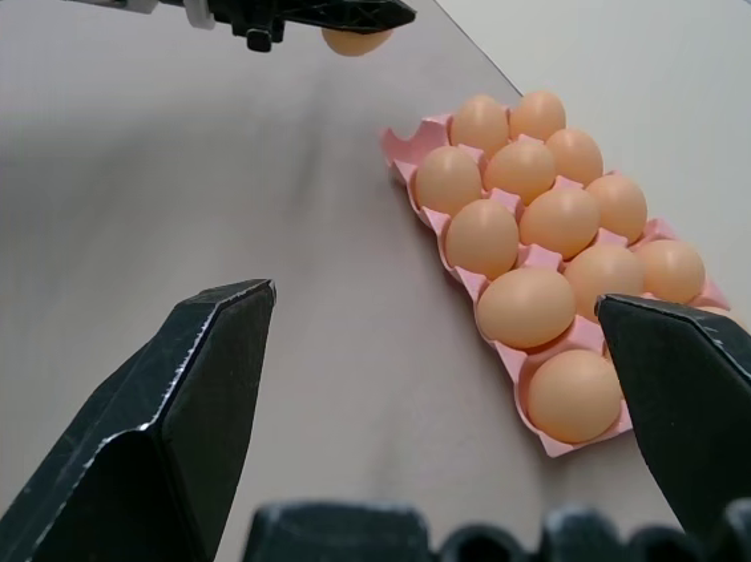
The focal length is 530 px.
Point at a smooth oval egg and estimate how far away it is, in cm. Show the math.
Location: (573, 392)
Edge pixels: (574, 350), (574, 443)
Size in the image = 443 − 350 = 93 px
Physical size ≈ 4.0 cm
Depth = focal length × physical size / size in the image = 530 × 4.0 / 93 = 22.8 cm
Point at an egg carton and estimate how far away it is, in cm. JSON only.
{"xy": [404, 153], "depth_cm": 35.7}
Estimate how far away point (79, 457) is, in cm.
5.3
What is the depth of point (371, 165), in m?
0.365
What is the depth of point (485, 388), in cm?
26.8
